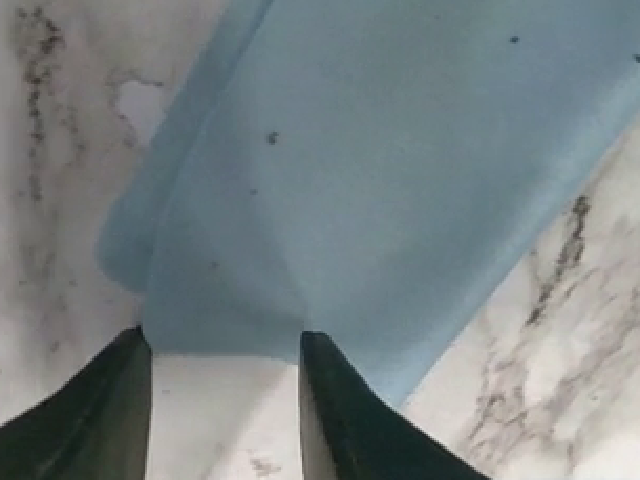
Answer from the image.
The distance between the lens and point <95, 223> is 13 cm.
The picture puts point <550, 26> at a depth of 13 cm.
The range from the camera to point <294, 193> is 14 cm.
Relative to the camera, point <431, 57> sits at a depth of 13 cm.
